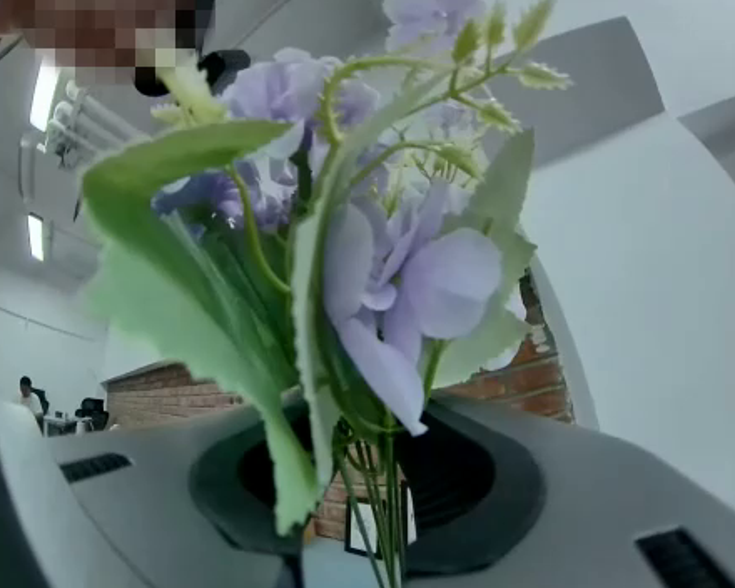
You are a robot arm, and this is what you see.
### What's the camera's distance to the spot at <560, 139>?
336 millimetres.

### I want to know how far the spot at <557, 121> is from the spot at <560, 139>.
34 millimetres.

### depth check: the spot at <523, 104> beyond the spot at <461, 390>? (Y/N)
N.

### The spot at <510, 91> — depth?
318 millimetres.

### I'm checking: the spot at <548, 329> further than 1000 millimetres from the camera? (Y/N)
N.

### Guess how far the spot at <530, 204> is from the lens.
371 millimetres.

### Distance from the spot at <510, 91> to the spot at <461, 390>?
611 millimetres.

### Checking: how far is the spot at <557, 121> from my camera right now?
321 millimetres.

